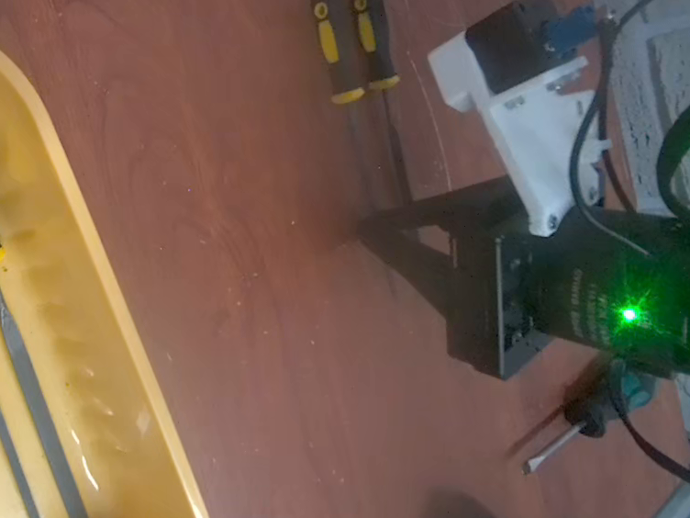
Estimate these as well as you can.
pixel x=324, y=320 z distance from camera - 37.3 cm
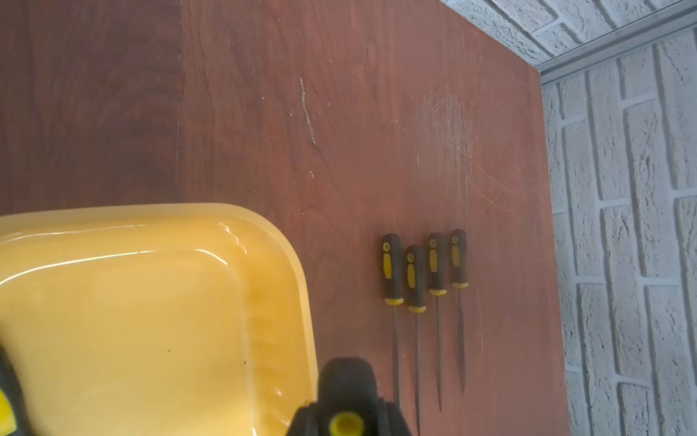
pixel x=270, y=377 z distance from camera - 22.2 cm
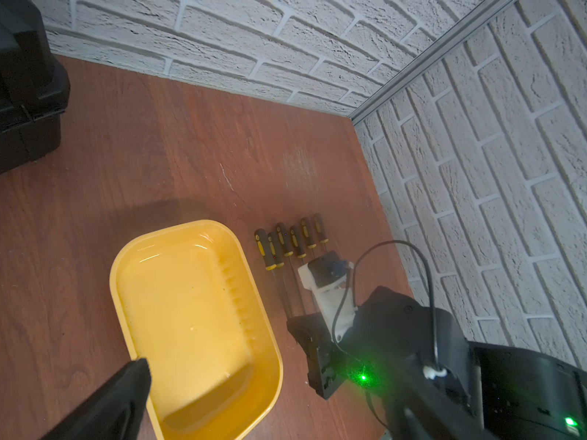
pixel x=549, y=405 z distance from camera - 18.3 cm
